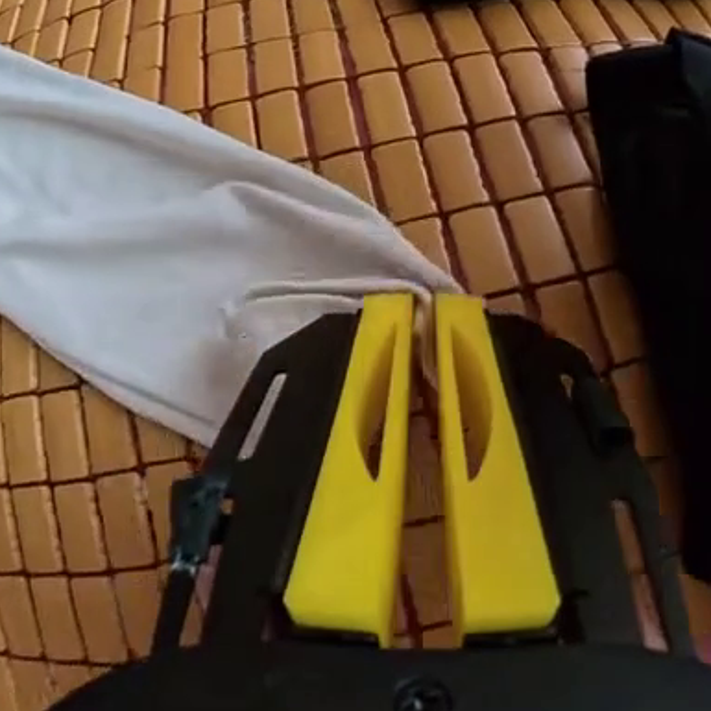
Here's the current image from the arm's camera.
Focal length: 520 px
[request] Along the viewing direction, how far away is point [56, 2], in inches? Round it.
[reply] approximately 11 inches
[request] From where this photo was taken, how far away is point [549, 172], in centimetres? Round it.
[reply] approximately 20 centimetres
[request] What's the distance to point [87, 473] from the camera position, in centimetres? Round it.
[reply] approximately 20 centimetres
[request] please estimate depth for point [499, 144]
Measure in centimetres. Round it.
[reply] approximately 21 centimetres
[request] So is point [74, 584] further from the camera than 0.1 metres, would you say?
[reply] yes
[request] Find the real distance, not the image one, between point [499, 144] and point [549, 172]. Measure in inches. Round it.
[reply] approximately 1 inch
